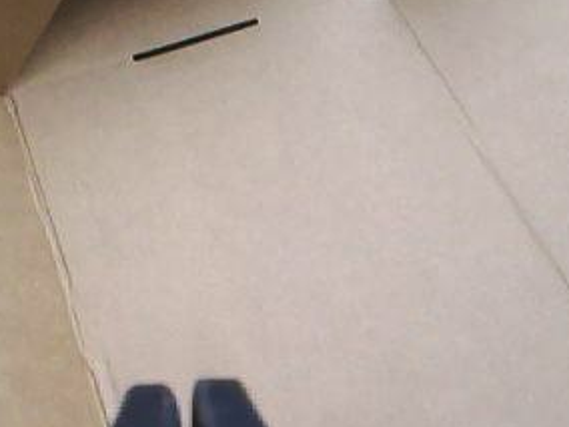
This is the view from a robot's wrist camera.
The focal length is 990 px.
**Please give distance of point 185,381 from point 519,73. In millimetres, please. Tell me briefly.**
I get 193 millimeters.

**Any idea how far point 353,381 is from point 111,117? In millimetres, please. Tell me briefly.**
The distance is about 154 millimeters.

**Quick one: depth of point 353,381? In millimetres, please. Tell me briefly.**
That's 359 millimeters.

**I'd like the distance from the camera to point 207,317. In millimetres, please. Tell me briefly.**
About 371 millimeters from the camera.

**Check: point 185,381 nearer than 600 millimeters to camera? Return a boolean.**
true

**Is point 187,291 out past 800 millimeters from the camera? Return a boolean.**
false

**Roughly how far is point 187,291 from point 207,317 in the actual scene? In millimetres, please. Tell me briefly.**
It's about 13 millimeters.

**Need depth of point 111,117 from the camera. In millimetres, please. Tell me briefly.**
Somewhere near 420 millimeters.

